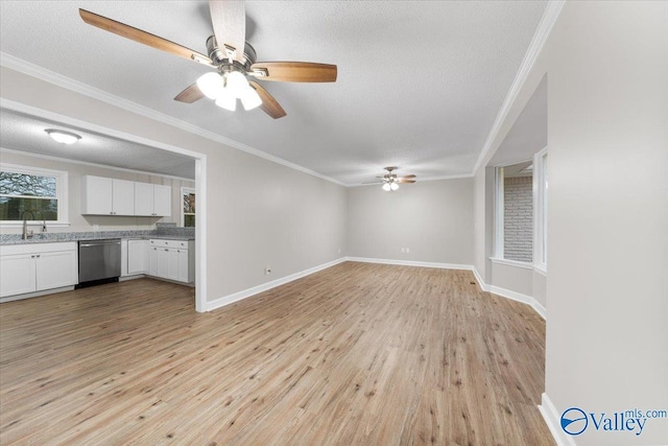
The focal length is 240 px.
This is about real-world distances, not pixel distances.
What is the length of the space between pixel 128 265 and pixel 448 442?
6.34 m

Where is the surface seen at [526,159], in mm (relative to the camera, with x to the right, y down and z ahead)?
(3002, -993, 3666)

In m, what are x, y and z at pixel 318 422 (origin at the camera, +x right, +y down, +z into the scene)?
(-0.10, 1.26, 1.49)

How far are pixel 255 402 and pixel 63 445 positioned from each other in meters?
1.03

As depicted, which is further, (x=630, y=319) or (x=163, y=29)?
(x=163, y=29)

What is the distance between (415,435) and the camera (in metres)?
1.40

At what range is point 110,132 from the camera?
2393 millimetres

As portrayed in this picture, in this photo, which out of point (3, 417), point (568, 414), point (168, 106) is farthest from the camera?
point (168, 106)

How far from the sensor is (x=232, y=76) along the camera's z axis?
1518 mm

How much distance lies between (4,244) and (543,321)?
7833 mm

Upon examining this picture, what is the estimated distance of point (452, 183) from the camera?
20.7ft

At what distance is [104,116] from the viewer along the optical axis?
7.73 ft

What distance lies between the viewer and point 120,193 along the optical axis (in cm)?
517

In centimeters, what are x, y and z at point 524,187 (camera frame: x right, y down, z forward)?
(361, -67, 446)

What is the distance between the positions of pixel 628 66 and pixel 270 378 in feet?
8.55

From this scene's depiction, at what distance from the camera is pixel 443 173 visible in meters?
6.04

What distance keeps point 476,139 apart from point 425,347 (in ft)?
9.98

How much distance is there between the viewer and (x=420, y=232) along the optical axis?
22.0 ft

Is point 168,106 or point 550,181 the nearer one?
point 550,181

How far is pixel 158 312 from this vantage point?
3.29m

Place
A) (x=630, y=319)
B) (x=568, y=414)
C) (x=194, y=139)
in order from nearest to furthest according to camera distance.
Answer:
(x=630, y=319) → (x=568, y=414) → (x=194, y=139)

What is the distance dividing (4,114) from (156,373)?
3539mm

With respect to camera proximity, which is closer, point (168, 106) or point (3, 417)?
point (3, 417)
